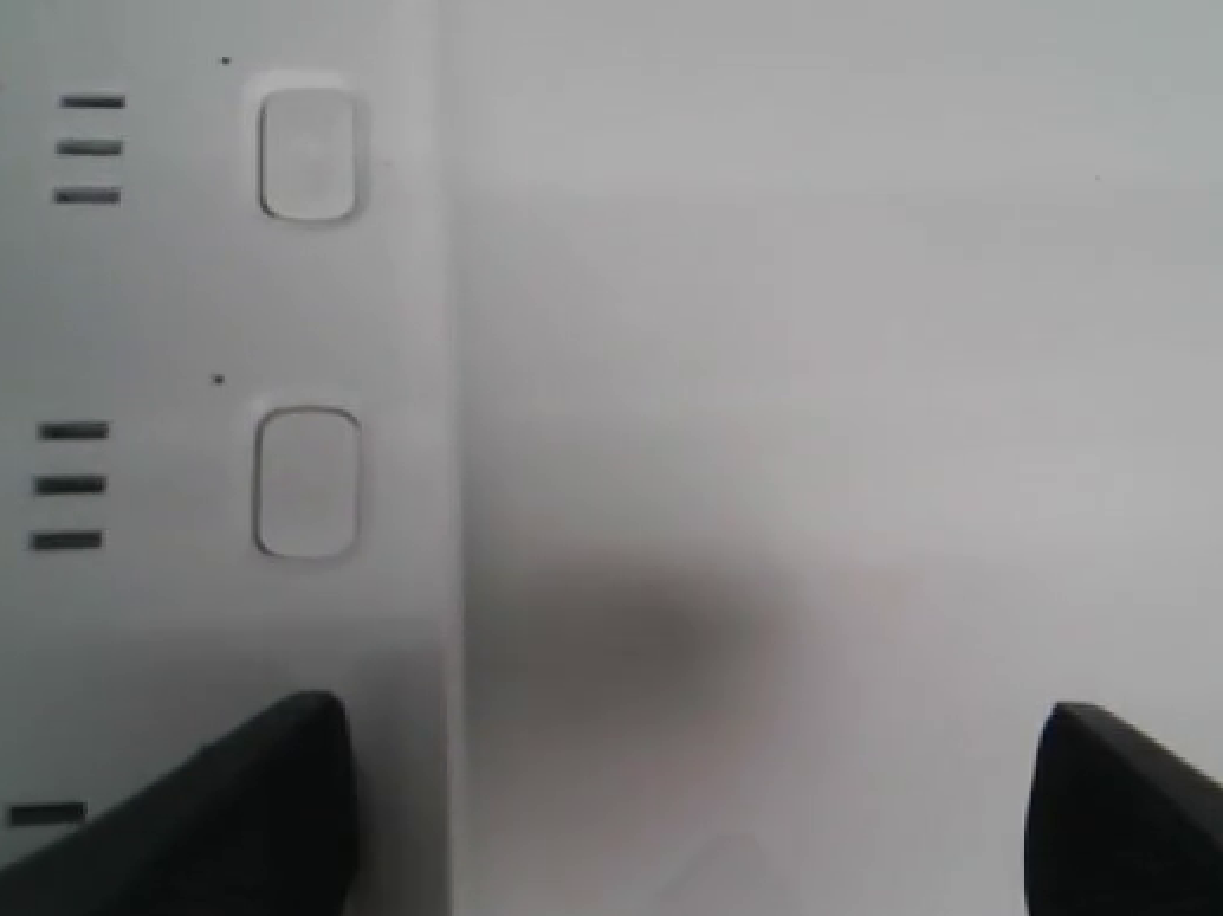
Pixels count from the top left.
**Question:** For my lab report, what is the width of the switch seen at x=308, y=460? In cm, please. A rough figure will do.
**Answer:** Roughly 1 centimetre

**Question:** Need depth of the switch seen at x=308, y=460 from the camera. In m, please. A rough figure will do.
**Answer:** Roughly 0.13 metres

